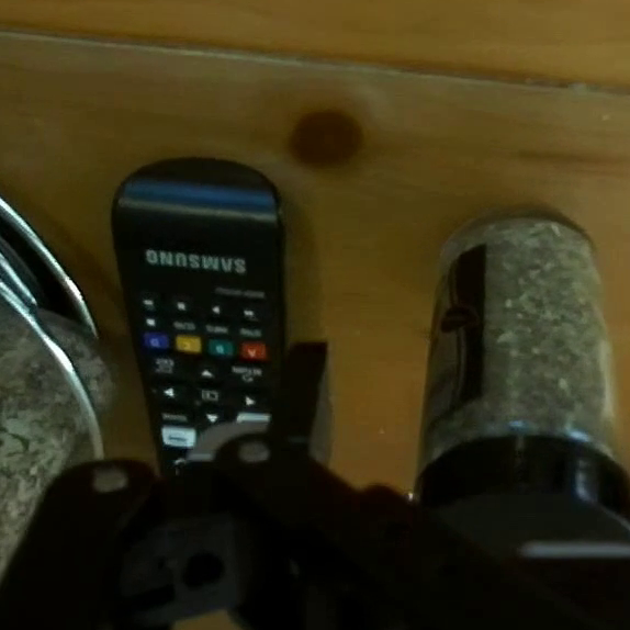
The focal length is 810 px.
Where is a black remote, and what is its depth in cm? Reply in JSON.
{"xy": [200, 303], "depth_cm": 20.9}
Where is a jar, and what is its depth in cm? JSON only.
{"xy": [532, 334], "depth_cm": 16.6}
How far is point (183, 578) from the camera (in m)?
0.112
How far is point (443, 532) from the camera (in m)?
0.091
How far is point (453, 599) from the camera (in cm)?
8.0
